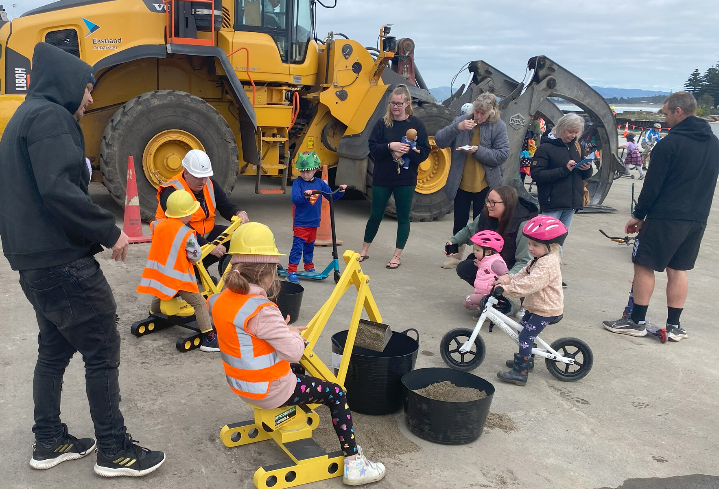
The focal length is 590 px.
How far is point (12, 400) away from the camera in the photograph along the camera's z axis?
3463 millimetres

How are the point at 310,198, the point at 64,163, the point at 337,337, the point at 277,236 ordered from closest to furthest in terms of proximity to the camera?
the point at 64,163, the point at 337,337, the point at 310,198, the point at 277,236

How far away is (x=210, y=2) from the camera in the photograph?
738 cm

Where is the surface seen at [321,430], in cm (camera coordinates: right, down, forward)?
(-22, 106, 338)

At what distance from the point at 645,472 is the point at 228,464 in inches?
86.3

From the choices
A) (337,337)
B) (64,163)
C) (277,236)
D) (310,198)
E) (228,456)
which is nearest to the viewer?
(64,163)

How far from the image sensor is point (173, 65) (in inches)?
323

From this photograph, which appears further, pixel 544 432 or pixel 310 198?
pixel 310 198

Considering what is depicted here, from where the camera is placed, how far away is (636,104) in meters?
51.8

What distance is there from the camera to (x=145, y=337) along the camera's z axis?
450cm

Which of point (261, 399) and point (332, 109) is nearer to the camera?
point (261, 399)

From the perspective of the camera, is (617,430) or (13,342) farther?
(13,342)

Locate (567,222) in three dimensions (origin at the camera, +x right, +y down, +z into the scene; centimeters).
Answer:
(223, -23, 637)

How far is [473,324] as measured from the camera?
17.1ft

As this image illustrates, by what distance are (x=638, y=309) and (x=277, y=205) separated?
245 inches

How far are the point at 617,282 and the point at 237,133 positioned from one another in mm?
5602

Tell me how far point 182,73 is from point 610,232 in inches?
275

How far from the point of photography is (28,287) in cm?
269

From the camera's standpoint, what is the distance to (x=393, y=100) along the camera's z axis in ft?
20.6

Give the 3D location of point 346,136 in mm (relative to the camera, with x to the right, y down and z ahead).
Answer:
(-199, -1648, 9109)

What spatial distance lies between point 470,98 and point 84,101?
29.5 ft

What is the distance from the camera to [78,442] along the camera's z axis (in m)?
2.99

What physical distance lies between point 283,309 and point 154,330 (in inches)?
39.4
